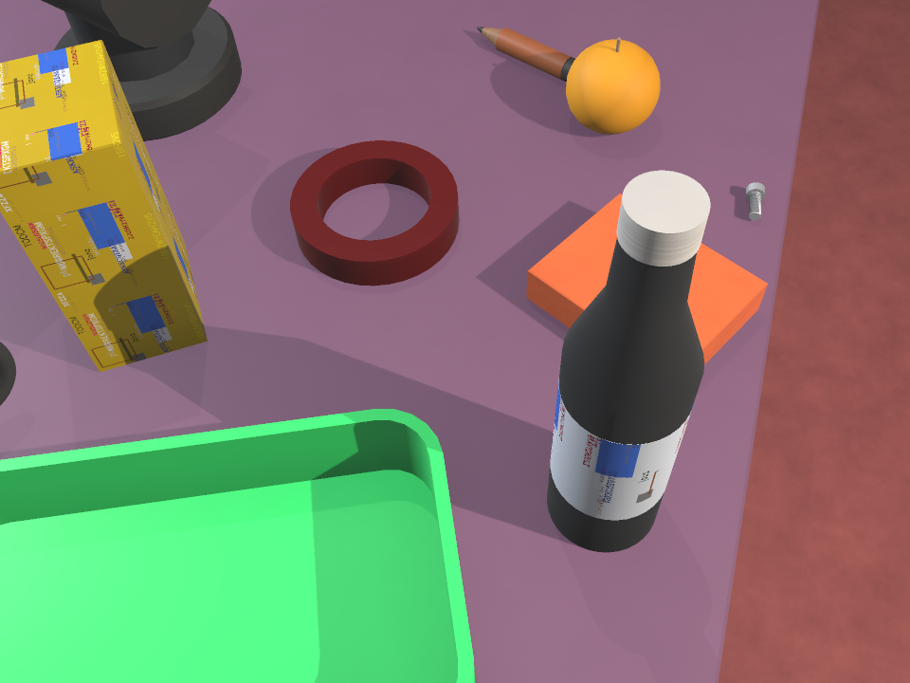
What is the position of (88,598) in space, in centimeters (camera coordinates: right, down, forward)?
(-19.0, 13.3, 47.6)

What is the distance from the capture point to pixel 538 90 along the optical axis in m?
0.705

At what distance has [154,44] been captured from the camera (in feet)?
2.074

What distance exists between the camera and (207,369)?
56.2 cm

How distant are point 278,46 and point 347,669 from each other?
508 mm

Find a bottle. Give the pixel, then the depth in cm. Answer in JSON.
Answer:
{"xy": [629, 371], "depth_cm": 36.1}

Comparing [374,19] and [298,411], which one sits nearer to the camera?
[298,411]

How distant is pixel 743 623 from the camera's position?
3.949 ft

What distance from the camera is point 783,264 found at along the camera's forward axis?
5.116 ft

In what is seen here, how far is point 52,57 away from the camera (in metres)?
0.483

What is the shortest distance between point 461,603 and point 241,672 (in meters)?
0.123

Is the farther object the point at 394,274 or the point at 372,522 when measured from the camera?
the point at 394,274

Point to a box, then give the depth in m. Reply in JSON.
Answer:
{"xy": [93, 207], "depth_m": 0.466}

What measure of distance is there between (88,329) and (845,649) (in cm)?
104.6

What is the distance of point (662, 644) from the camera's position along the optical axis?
45.5 centimetres

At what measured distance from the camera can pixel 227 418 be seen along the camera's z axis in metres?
0.541

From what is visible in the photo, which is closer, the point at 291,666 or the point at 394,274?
the point at 291,666

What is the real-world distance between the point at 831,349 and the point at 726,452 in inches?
40.86

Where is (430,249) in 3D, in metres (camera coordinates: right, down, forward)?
(-0.016, -0.060, 0.590)
